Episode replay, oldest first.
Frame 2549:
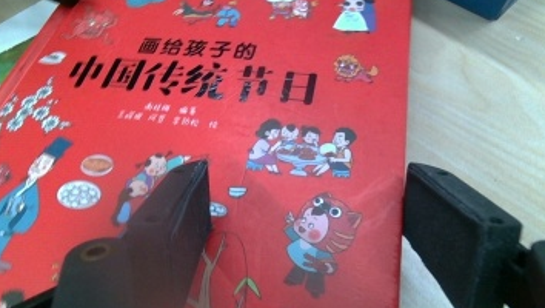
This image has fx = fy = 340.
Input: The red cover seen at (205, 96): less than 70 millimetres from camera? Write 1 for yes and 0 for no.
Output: 0
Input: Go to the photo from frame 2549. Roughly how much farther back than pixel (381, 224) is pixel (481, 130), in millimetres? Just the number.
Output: 55
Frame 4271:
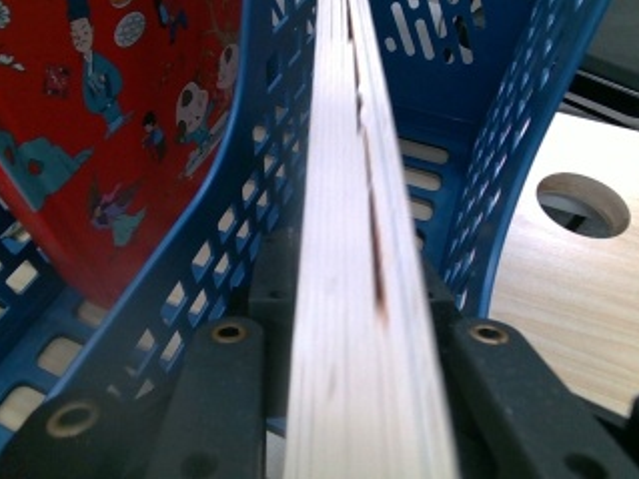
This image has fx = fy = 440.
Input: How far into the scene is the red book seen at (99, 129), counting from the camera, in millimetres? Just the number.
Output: 152
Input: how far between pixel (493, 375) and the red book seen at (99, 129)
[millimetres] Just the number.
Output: 150
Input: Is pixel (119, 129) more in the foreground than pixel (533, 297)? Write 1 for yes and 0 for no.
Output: 1
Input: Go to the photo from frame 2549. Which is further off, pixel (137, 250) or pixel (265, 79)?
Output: pixel (265, 79)
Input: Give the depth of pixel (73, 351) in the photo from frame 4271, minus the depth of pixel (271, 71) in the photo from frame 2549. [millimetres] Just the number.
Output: 52
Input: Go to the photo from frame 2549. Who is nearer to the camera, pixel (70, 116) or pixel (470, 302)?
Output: pixel (470, 302)
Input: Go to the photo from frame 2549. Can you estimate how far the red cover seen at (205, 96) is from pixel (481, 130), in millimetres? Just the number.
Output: 117
